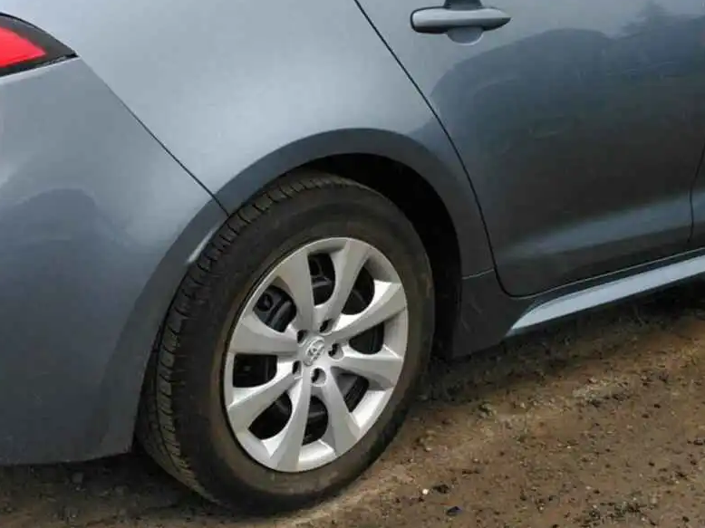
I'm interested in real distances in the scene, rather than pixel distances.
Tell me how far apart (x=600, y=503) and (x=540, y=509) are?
0.45 feet

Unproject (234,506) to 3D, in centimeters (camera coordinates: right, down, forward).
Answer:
(-24, 49, 262)

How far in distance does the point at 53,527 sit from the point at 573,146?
1.42 metres

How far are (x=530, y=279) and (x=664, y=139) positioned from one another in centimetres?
52

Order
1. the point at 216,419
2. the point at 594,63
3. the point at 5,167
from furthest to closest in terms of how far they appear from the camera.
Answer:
the point at 594,63 → the point at 216,419 → the point at 5,167

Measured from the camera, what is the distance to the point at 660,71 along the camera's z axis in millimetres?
3078

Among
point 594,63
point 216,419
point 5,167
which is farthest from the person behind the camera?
point 594,63

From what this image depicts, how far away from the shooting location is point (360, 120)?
2.48m

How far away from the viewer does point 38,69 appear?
2.10 metres

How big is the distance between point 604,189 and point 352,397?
2.70 feet

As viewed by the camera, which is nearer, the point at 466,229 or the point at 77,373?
the point at 77,373

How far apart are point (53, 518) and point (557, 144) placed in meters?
1.38

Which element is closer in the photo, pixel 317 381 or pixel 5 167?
pixel 5 167

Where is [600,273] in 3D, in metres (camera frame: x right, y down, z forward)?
(0.62, 0.02, 3.20)

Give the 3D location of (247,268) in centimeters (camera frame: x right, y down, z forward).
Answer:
(-20, 1, 239)

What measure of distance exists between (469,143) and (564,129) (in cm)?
30

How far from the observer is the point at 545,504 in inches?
111

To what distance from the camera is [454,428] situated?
10.3 feet

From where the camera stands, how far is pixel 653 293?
3.81m

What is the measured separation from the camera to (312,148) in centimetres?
242

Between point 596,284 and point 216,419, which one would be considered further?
point 596,284

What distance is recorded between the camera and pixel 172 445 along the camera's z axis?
8.10ft

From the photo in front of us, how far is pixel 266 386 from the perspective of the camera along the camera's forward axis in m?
2.54
